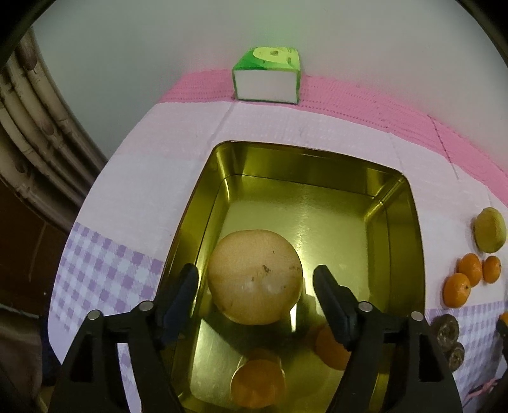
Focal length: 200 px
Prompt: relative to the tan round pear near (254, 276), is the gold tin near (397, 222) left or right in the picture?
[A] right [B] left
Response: [A] right

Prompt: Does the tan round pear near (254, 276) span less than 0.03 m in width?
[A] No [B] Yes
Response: [A] No

